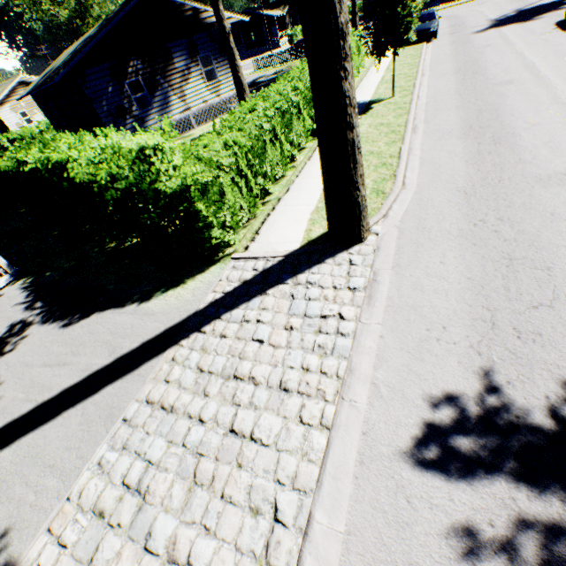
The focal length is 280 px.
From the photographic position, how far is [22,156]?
314 inches

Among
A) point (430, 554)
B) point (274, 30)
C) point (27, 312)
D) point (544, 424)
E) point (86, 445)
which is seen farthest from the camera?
point (274, 30)

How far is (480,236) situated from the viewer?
546cm

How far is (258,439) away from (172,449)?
1259mm

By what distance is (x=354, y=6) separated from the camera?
26.2 m

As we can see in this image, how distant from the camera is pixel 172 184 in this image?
18.9ft

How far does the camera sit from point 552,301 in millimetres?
4168

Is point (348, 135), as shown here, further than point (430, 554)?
Yes

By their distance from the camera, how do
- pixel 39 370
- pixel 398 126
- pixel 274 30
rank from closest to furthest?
pixel 39 370 < pixel 398 126 < pixel 274 30

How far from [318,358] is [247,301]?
2.01 metres

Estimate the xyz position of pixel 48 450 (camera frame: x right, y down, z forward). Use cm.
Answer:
(-368, 263, 444)

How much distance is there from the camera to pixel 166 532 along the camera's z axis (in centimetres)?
323

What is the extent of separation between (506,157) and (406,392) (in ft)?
23.5

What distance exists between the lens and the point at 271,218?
25.5 feet

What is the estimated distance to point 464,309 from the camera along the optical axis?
4410 millimetres

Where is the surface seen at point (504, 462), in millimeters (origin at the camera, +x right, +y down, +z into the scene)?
(2344, 1904, 2994)

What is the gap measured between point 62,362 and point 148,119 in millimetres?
16526

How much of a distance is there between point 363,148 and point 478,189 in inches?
172

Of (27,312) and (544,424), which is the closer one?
(544,424)

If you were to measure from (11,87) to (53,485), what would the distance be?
49497 mm

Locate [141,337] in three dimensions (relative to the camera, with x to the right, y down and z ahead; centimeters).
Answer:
(-290, 111, 579)

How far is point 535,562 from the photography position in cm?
247

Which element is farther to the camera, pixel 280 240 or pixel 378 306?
pixel 280 240
